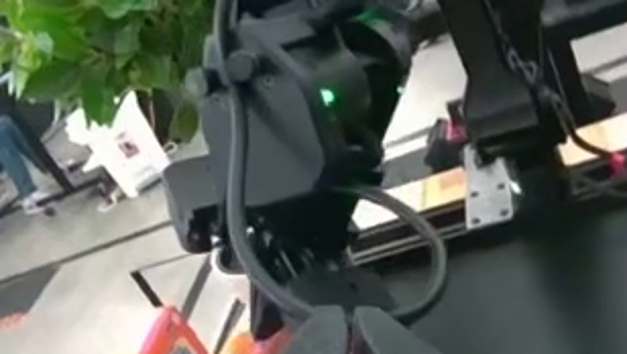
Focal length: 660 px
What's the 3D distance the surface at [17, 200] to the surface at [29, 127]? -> Around 2.6 ft
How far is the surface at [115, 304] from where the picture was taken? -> Around 9.8 ft
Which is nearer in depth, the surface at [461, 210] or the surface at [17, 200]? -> The surface at [461, 210]
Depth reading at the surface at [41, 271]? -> Around 12.5 ft
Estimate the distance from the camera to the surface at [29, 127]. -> Around 15.3 ft
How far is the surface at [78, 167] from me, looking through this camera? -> Around 15.4 ft
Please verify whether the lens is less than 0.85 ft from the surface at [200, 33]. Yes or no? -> No
